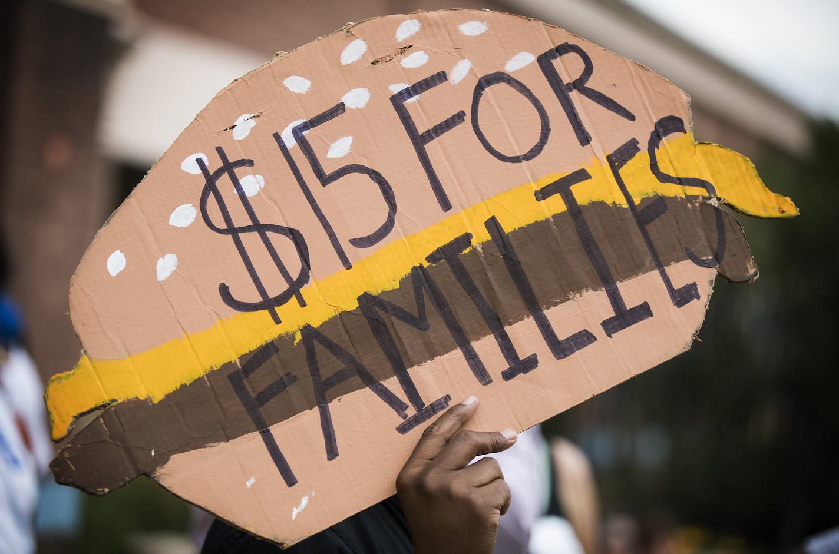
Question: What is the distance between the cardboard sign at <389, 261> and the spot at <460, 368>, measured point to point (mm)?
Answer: 97

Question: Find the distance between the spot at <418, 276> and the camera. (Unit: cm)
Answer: 85.7

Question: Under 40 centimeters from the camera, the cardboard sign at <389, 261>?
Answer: Nope

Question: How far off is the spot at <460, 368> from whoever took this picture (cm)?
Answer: 85.2

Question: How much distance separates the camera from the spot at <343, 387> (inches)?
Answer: 32.9

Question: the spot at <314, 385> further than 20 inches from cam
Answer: Yep

